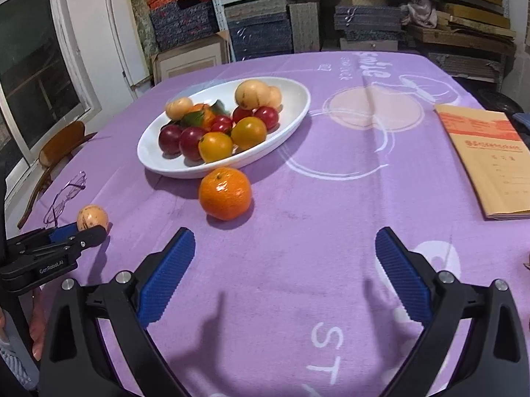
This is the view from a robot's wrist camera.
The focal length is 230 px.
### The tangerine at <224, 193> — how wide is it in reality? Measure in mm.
48

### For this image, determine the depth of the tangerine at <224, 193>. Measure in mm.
180

